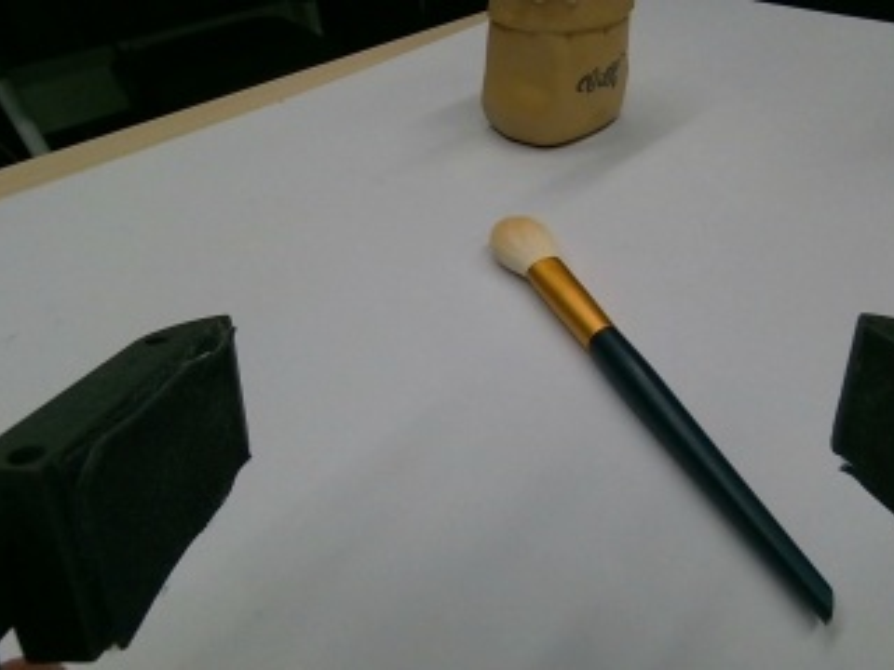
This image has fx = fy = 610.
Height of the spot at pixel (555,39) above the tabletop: 57 millimeters
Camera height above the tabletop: 150 millimeters
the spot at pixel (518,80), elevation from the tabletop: 35 millimeters
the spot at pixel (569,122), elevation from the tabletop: 15 millimeters
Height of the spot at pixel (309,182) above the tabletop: 0 millimeters
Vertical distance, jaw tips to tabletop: 73 millimeters
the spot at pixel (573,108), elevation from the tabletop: 22 millimeters
